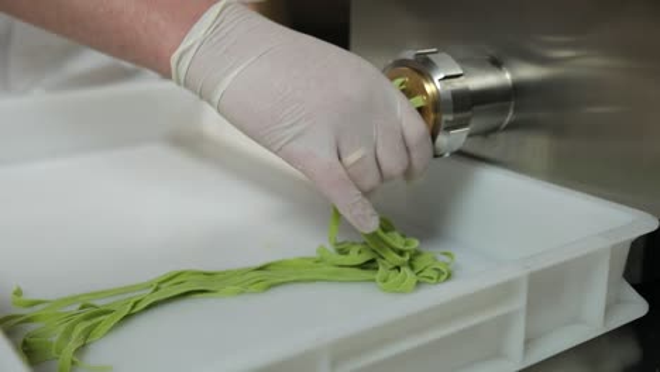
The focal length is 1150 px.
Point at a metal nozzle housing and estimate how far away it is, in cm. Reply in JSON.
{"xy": [456, 95], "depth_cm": 90.1}
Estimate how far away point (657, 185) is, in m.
0.84
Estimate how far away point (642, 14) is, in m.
0.83
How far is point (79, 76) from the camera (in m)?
1.20
